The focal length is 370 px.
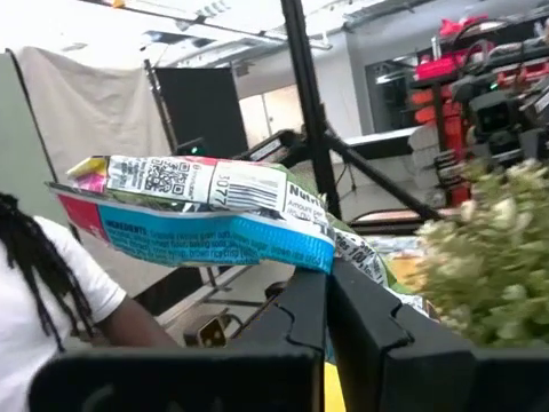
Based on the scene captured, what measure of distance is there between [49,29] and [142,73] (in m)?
0.99

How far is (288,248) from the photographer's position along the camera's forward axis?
0.09m

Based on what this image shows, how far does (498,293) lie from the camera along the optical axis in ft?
0.49

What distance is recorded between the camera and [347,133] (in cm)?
472.5

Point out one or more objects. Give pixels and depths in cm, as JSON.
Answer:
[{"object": "granola bar", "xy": [201, 212], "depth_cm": 9.1}]

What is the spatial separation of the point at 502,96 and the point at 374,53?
4.28 m

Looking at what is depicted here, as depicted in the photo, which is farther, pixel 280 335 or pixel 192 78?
pixel 192 78

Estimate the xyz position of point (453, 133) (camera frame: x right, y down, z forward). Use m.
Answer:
(1.115, -0.452, 2.249)

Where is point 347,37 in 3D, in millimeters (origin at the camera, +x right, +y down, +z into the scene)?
(880, -2035, 4418)

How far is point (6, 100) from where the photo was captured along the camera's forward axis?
5.314ft

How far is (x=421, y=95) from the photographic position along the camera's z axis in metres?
2.35

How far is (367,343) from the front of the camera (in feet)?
0.21

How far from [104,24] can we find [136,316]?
291.1cm

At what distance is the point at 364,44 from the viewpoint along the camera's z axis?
171.53 inches

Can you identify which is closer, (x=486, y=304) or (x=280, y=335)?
(x=280, y=335)

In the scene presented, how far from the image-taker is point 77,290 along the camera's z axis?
28.71 inches

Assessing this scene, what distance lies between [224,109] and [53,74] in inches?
47.13

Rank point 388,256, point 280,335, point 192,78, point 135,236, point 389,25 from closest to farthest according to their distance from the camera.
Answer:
point 280,335 → point 135,236 → point 388,256 → point 192,78 → point 389,25
